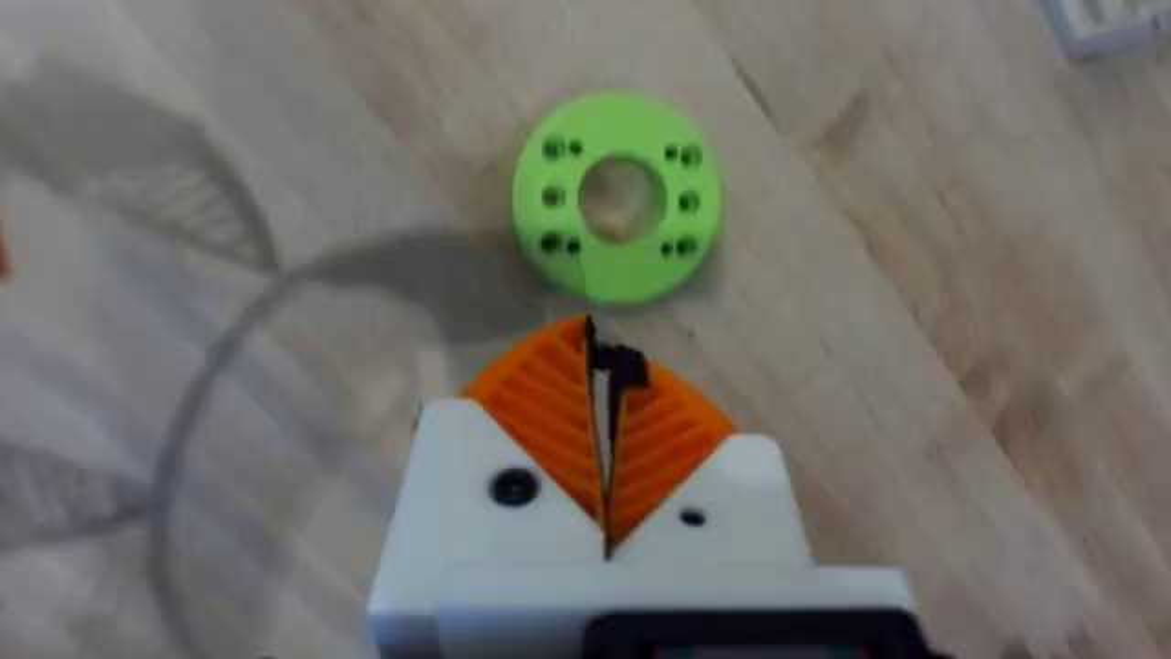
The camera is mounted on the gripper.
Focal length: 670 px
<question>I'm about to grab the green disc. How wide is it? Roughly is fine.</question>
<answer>I'd say 86 mm.</answer>
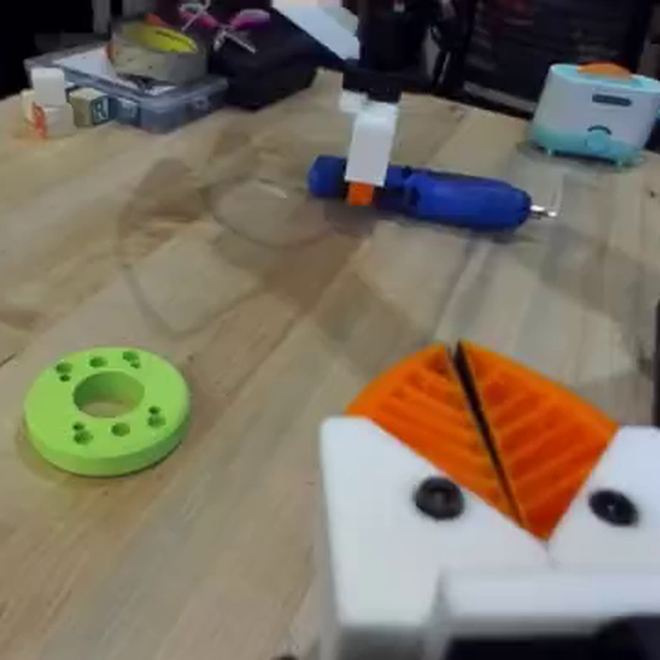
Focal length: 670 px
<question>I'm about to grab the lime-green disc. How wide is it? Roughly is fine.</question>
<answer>I'd say 86 mm.</answer>
